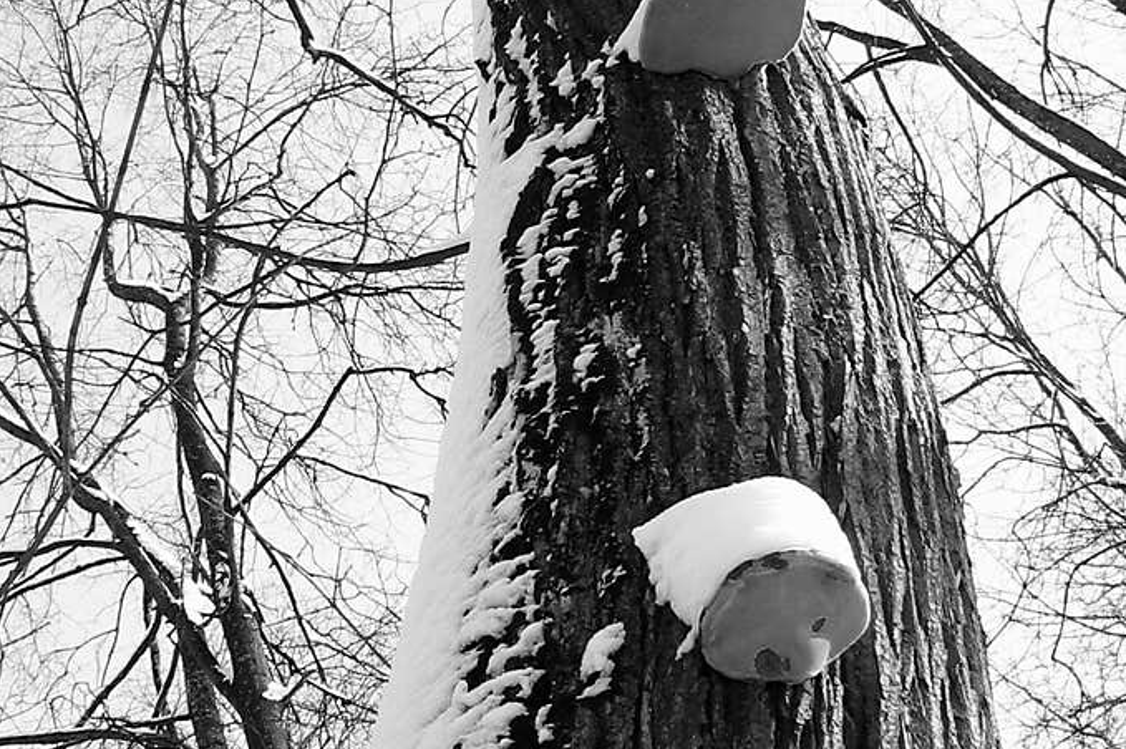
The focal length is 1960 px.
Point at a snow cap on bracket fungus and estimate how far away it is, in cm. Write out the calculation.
Pixel: (758, 579)
Edges: (660, 512), (854, 643)
Size in the image = √((854 − 660)² + (643 − 512)²) = 234 px
Physical size ≈ 15.0 cm
Distance from the camera = focal length × physical size / size in the image = 1960 × 15.0 / 234 = 125.6 cm
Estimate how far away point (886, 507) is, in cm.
145.4
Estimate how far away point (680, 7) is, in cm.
166.6
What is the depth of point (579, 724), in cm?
128.8
